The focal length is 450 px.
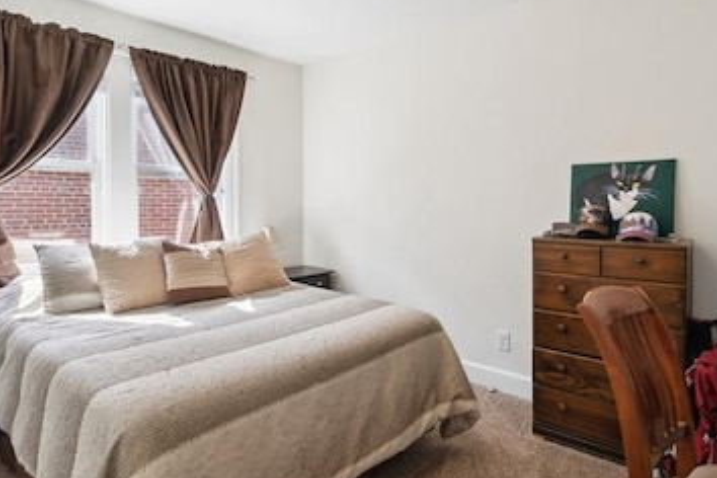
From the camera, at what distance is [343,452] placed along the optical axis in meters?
1.80

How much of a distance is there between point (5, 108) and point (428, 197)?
2675 millimetres

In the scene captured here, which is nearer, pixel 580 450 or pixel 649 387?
pixel 649 387

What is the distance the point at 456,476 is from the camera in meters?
2.15

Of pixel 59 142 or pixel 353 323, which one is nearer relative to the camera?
pixel 353 323

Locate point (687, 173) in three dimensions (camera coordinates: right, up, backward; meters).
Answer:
(1.72, 0.35, -2.25)

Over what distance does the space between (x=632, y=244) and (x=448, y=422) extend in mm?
1275

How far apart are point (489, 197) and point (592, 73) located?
96cm

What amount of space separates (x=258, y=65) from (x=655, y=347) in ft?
11.6

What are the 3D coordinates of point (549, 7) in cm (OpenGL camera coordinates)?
(118, 143, -259)

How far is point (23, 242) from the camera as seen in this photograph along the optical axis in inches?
111

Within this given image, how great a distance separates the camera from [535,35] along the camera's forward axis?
8.74ft

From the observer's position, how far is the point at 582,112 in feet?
8.33

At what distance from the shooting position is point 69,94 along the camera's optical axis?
9.09 ft

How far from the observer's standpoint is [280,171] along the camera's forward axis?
4.05 m

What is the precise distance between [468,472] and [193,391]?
1.40 meters

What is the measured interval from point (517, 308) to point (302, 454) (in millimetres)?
1803

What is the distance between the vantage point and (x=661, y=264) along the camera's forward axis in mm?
2064

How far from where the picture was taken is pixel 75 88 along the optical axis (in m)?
2.78

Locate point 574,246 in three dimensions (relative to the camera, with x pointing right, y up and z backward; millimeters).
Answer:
(1136, -26, -2301)

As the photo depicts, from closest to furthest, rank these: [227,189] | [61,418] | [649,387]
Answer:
[649,387], [61,418], [227,189]

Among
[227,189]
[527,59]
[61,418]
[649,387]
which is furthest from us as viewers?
[227,189]
